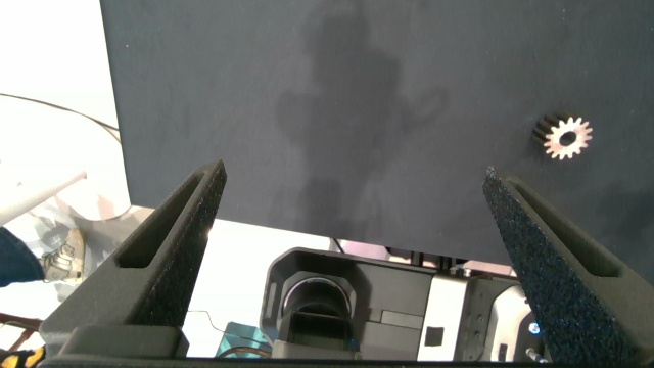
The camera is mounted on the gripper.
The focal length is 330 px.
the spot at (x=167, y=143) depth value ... 362mm.
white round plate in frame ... NO.
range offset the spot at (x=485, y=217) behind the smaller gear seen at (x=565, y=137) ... 60mm.
